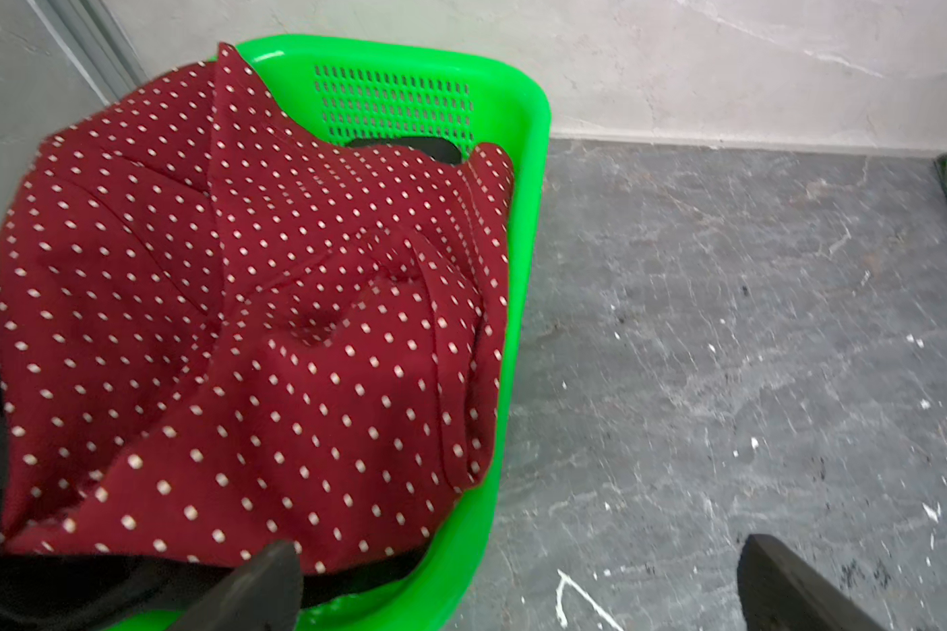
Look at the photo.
How far is the bright green basket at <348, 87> laterally from where the fingertips are? In centimeters, please.

14.5 cm to the left

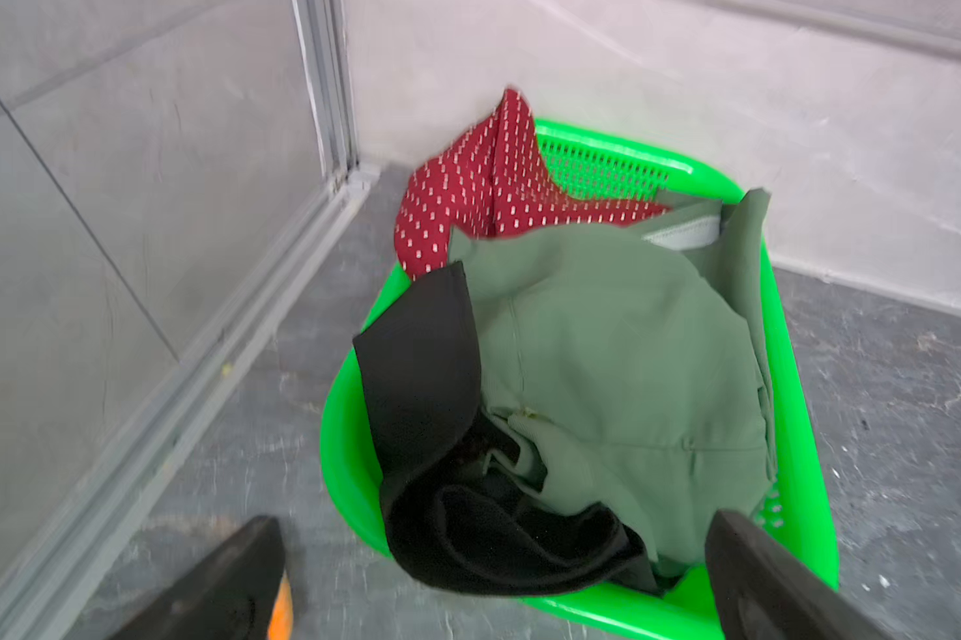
How far is the cloth at <485, 189> laterally from where the fingertips are? In centimeters, please.

0.8 cm to the left

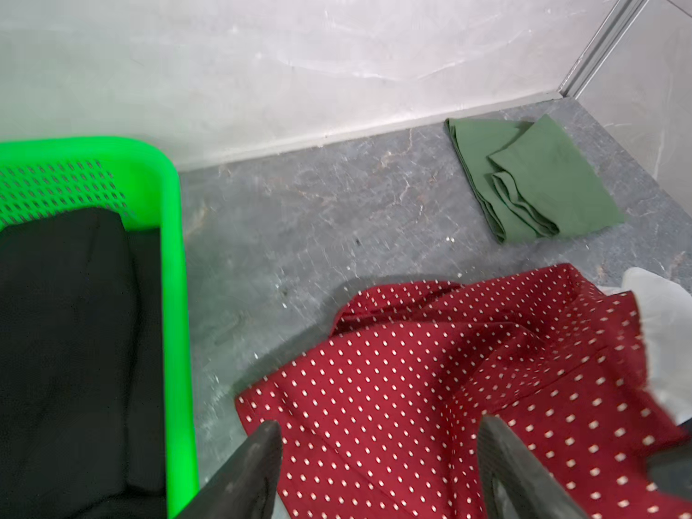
How far is the red polka-dot skirt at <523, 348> laterally from where the fingertips are? In centimeters, please.

14.0 cm to the right

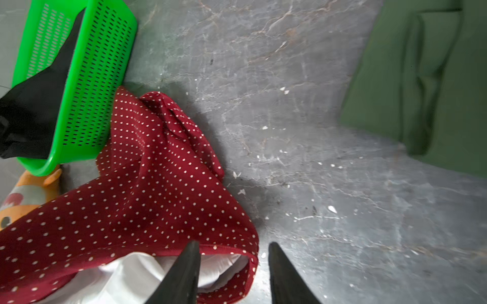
How far is the bright green basket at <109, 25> laterally from where the fingertips are? In centimeters, please.

22.5 cm to the left

